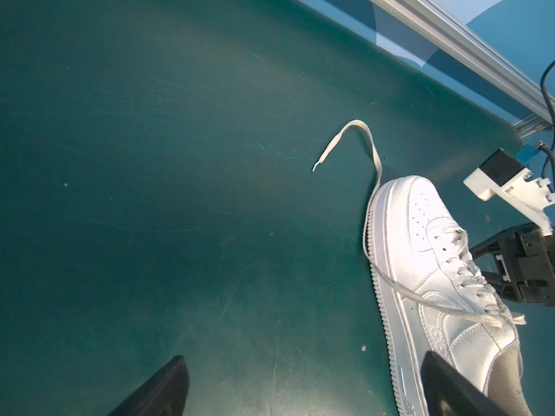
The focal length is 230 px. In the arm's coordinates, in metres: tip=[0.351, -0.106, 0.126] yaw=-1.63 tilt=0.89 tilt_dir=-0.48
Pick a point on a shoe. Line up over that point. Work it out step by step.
Shoe: pixel (426, 252)
Where the gripper would land: (236, 338)
Error right in the picture ≈ 0.176 m
Error up in the picture ≈ 0.073 m
Picture right, in the arm's axes = (cos(yaw), sin(yaw)) = (cos(-1.63), sin(-1.63)) = (-0.059, -0.998)
Picture up, in the arm's axes = (-sin(yaw), cos(yaw)) = (0.998, -0.059)
Move = error right * picture right + error up * picture up = 0.176 * (-0.059, -0.998) + 0.073 * (0.998, -0.059) = (0.062, -0.180) m
New position = tip + move = (0.351, -0.106) + (0.062, -0.180) = (0.413, -0.286) m
Length of the move = sqrt(0.062^2 + (-0.180)^2) = 0.190 m
Lined up already (within 0.02 m)? 0.190 >= 0.02, so no
